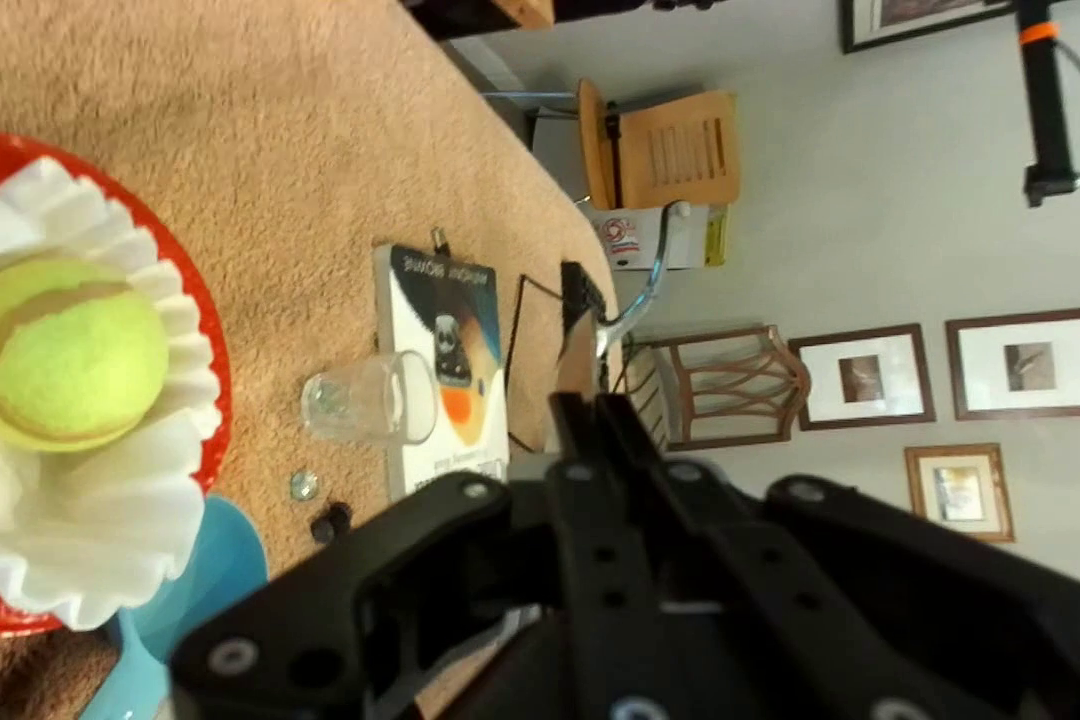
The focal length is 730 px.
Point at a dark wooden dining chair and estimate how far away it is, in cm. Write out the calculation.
Location: (794, 385)
Edges: (710, 333), (722, 447)
Span in the image = √((722 - 710)² + (447 - 333)²) = 115 px
Actual span ≈ 42.0 cm
Distance = focal length × actual span / span in the image = 730 × 42.0 / 115 = 266.6 cm
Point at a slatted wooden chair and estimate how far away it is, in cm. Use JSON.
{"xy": [687, 149], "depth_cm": 264.1}
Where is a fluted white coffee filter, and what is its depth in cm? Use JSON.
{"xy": [97, 519], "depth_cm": 24.4}
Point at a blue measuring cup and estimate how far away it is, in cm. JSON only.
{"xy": [211, 565], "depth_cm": 31.9}
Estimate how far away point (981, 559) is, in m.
0.103
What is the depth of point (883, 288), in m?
2.463
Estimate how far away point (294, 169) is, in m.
0.415
